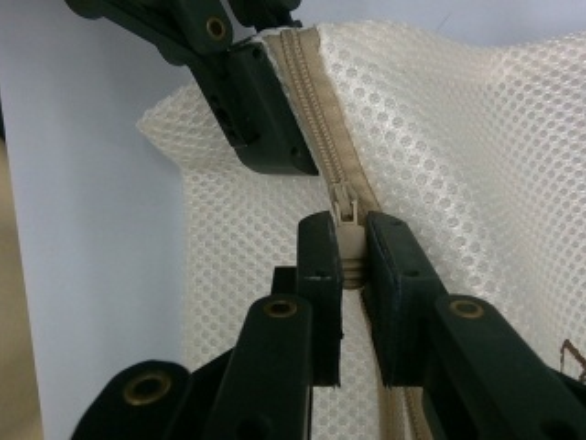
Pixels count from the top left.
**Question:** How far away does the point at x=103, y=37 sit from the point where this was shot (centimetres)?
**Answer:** around 16.5cm

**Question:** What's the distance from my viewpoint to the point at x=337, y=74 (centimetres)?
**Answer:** around 10.1cm

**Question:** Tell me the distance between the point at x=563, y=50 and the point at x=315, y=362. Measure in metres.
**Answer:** around 0.144m

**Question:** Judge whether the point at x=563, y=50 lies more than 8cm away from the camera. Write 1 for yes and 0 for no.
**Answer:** 1

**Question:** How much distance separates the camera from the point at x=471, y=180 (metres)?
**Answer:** around 0.111m

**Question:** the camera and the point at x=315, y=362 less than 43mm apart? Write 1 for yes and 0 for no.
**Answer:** 0

